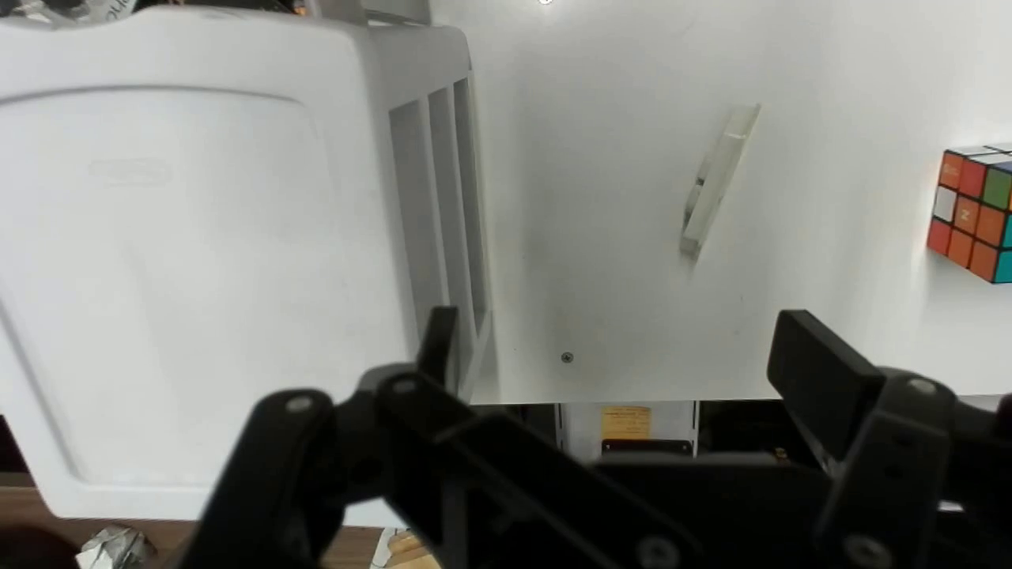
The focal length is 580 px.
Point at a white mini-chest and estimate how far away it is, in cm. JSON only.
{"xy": [198, 276], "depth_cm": 20.5}
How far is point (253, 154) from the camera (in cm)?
18.4
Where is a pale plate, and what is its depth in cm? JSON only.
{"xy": [721, 183], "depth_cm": 34.2}
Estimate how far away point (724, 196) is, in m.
0.34
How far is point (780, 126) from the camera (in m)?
0.33
